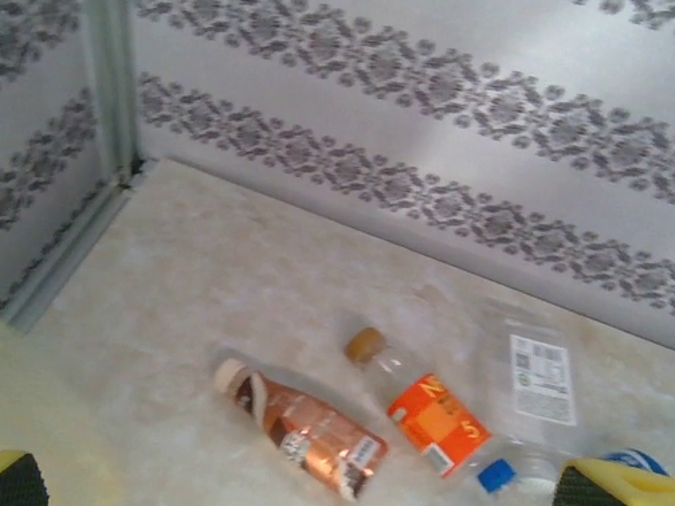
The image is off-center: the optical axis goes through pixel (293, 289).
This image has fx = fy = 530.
Query: Relative to the camera, what is the 3D location of the orange-label bottle? Give three values in millimeters along the axes x right, y down, z forward.
Result: [129, 122, 451]
Query: From the gripper camera's point of view, where exactly is the white label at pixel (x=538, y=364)? Please answer with x, y, z in millimeters using the axes x right, y down, z forward.
Result: [241, 74, 515]
